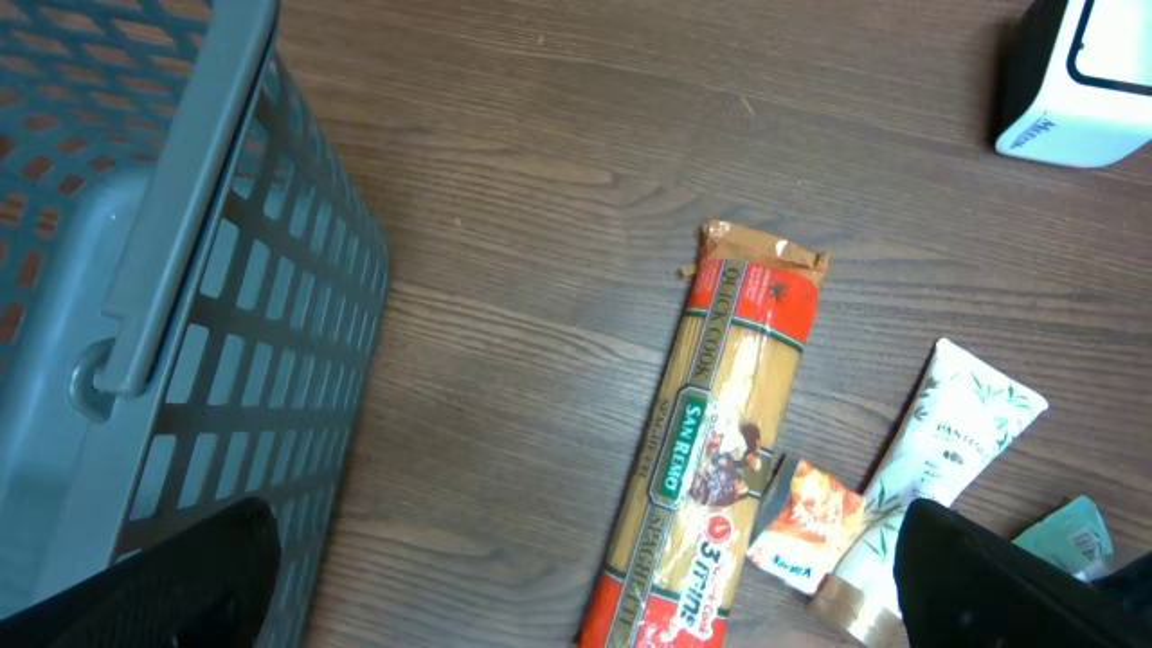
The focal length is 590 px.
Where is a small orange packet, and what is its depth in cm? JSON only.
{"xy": [810, 521], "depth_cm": 37.0}
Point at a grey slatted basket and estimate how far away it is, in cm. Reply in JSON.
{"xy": [193, 254], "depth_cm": 16.2}
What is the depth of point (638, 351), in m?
0.420
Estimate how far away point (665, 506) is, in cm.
37.1
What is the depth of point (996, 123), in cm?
45.2
